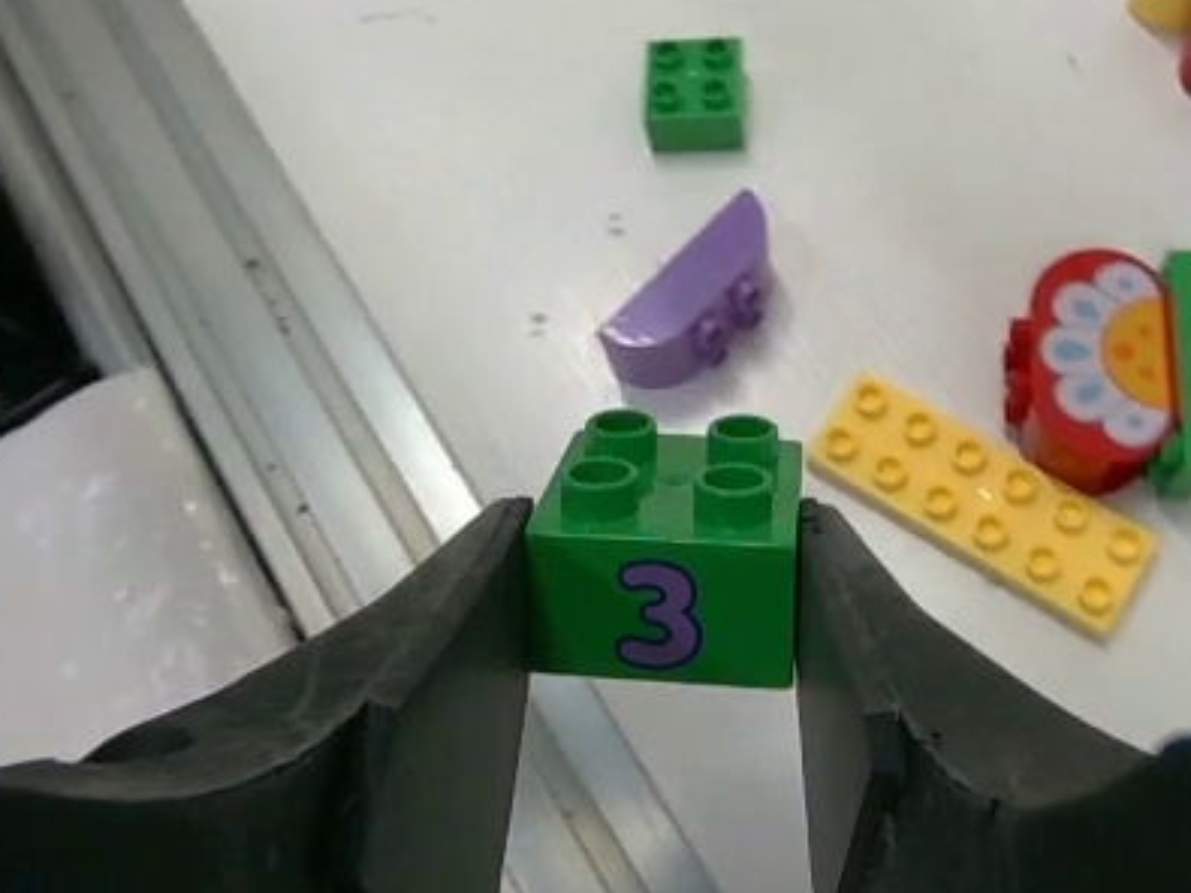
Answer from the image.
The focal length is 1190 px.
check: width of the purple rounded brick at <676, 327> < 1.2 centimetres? No.
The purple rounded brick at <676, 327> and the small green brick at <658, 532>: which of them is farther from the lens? purple rounded brick
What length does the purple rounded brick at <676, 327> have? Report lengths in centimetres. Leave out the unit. 5.9
